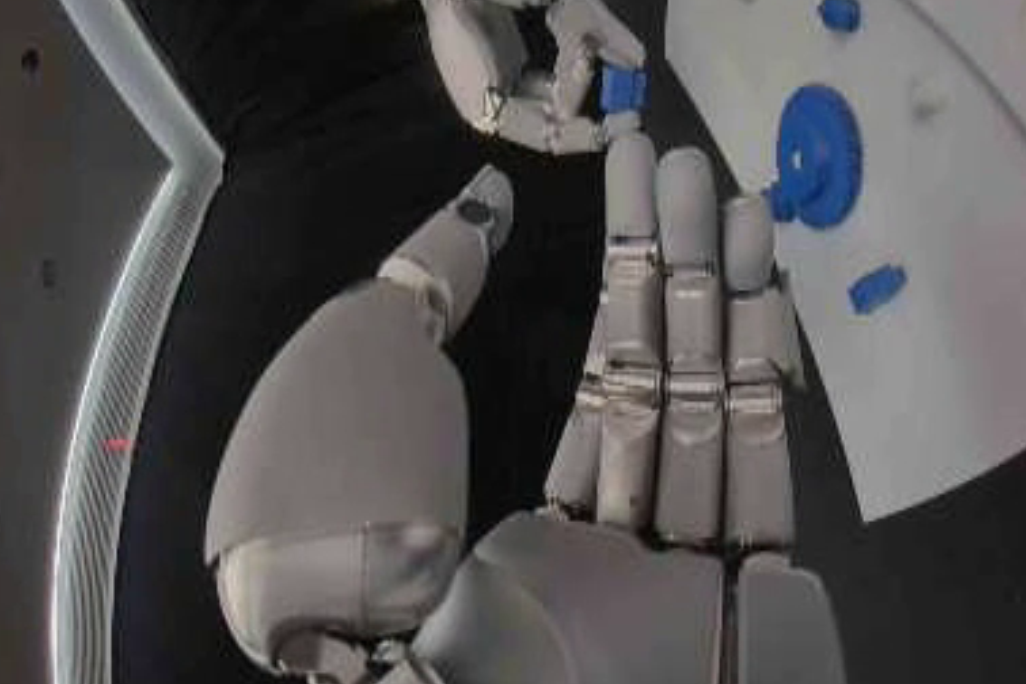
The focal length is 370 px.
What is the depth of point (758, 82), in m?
0.207
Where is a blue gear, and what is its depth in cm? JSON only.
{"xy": [821, 161], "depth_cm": 14.6}
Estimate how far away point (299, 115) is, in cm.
169.3
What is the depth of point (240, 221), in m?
1.440
